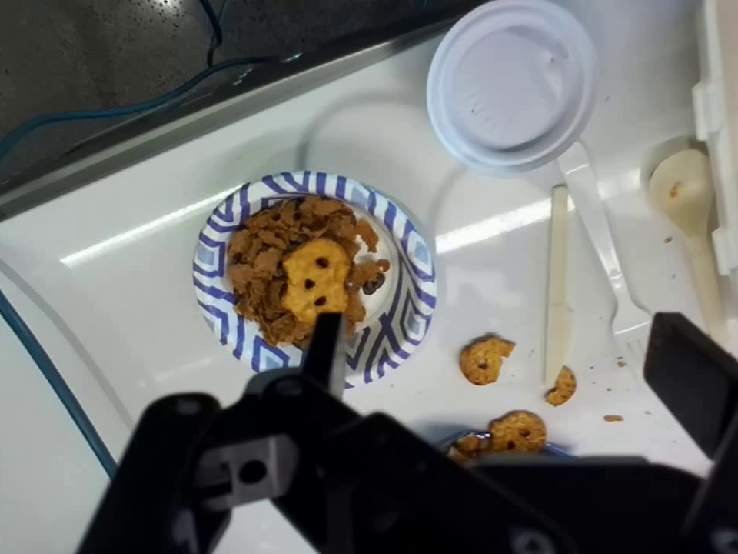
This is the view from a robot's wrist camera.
Please identify which of the white lid at (510, 92) and the whole-looking cookie at (518, 433) is nearest the camera. Answer: That's the white lid.
How far away from the viewer does the broken cookie at (486, 359) sit in inches? Answer: Its depth is about 15.5 inches.
I'm checking: the surface at (146, 270) further than 30 inches from the camera? Answer yes or no. Answer: no
Let me know whether the surface at (624, 430) is farther from the camera than 40 inches. Answer yes or no. Answer: no
Looking at this photo, what's the depth of the surface at (503, 402) in inches? Answer: The surface at (503, 402) sits about 16.3 inches away.
Is the surface at (261, 48) less than 20 inches out from the lens? Answer yes or no. Answer: no
How far does the camera sit from the surface at (724, 451) in inches? Answer: That's 3.5 inches.
